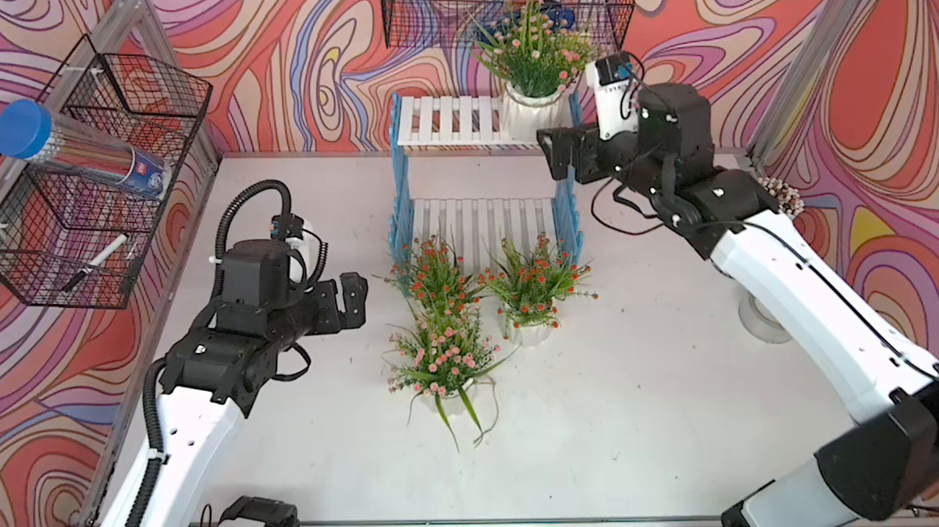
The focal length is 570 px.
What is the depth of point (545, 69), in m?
0.761
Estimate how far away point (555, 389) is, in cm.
90.1
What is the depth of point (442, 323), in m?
0.814
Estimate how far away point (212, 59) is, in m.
1.078
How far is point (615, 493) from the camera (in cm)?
82.3
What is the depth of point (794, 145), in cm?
114.6
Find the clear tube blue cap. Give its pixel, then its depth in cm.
(26, 129), 63.8 cm
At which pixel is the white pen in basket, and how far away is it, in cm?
(121, 240), 76.3 cm
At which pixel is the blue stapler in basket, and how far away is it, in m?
(559, 15), 0.872 m
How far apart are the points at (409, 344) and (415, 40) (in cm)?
56.4
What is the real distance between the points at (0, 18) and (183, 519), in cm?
63.7
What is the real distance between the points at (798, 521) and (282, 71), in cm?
104.8
